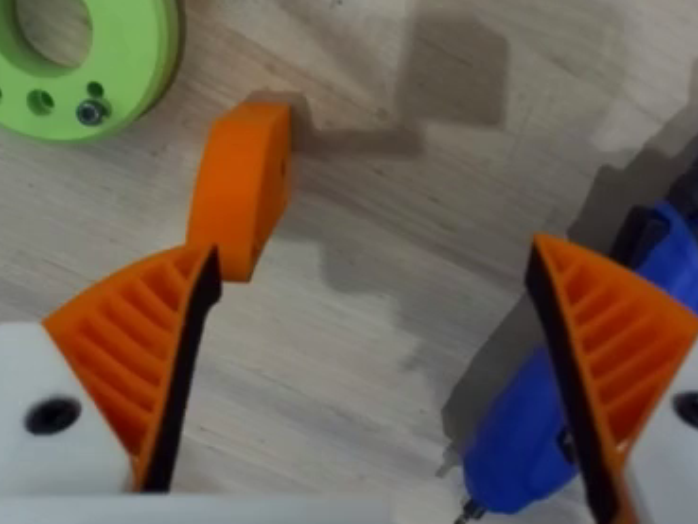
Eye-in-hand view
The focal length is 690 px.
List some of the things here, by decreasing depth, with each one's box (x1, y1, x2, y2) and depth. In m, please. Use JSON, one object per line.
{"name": "small metal screw", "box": [76, 98, 108, 127], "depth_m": 0.251}
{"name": "orange plastic part", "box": [187, 102, 291, 282], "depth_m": 0.206}

